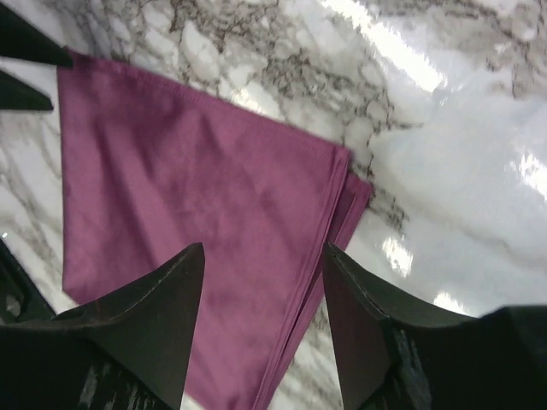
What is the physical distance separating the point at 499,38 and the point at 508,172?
0.058m

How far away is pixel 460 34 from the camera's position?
0.483ft

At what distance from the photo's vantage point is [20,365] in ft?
0.156

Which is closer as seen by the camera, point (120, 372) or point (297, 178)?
point (120, 372)

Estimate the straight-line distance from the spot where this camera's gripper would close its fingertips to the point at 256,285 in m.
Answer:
0.097

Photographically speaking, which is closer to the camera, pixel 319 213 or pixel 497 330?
pixel 497 330

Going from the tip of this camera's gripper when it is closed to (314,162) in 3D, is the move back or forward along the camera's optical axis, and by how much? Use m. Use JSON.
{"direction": "forward", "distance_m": 0.044}

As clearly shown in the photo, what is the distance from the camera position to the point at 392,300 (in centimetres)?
8.4

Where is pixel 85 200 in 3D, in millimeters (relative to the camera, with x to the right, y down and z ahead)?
(-170, -6, 298)

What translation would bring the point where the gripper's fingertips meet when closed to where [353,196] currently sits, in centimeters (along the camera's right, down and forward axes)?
(4.9, -2.5, 3.7)

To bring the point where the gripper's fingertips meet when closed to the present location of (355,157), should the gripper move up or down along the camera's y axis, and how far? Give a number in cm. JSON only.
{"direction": "up", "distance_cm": 4.7}

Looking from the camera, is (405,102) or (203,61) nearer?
(405,102)

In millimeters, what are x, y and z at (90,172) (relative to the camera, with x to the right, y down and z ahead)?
(-159, -29, 286)

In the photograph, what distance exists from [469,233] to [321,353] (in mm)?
125

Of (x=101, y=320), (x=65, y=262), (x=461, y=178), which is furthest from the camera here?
(x=65, y=262)

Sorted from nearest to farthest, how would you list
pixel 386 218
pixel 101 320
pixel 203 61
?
pixel 101 320, pixel 386 218, pixel 203 61

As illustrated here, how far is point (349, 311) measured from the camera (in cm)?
9.6

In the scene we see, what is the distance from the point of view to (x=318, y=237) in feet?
0.666

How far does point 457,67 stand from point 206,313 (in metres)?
0.233

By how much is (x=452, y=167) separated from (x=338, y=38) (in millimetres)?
87

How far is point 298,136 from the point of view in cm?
19.5

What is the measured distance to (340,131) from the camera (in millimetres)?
184

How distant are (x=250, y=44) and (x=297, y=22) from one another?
0.031 m

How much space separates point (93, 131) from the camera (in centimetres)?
27.1

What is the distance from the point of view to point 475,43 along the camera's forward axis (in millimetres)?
146

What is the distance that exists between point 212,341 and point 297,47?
224mm

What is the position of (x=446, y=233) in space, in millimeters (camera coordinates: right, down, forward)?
(87, 14, 171)
